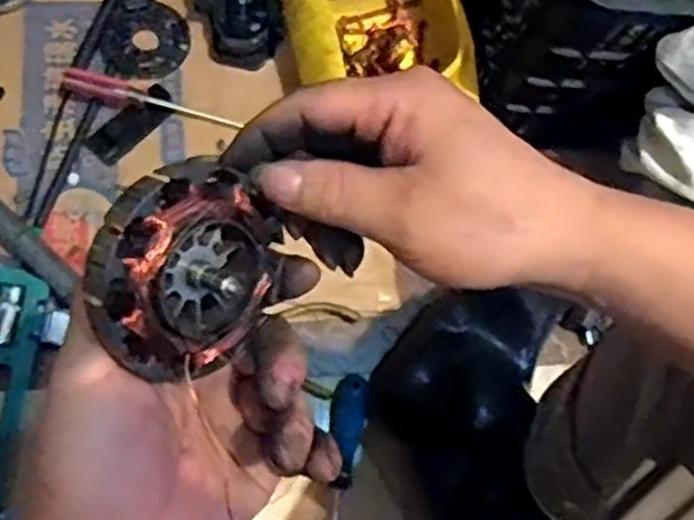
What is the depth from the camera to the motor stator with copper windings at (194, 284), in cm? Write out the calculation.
Opposite edges: (180, 161), (180, 382)
True size across the view ≈ 8.1 cm
Size in the image = 382 - 161 = 221 px
Focal length ≈ 810 px
Distance from the camera = focal length · true size / size in the image = 810 · 8.1 / 221 = 29.7 cm
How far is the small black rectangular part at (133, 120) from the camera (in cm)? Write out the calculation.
Opposite edges: (95, 156), (169, 93)
True size across the view ≈ 10.0 cm
Size in the image = √((169 - 95)² + (156 - 93)²) = 97 px
Distance from the camera = focal length · true size / size in the image = 810 · 10.0 / 97 = 83.5 cm
